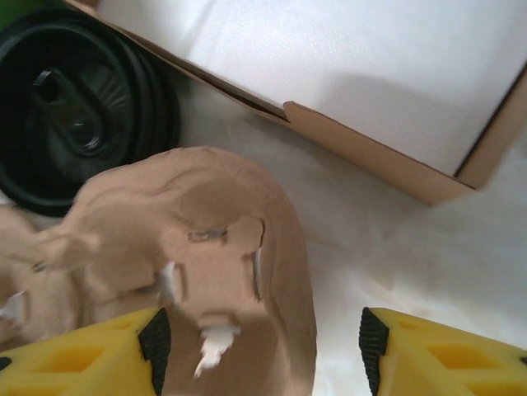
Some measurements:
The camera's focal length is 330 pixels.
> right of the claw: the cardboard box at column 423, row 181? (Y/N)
Y
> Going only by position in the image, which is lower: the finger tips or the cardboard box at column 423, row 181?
the finger tips
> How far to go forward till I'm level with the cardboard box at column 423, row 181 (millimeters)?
25 millimeters
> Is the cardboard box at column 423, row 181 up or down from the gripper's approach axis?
up
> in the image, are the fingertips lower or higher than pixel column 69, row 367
higher
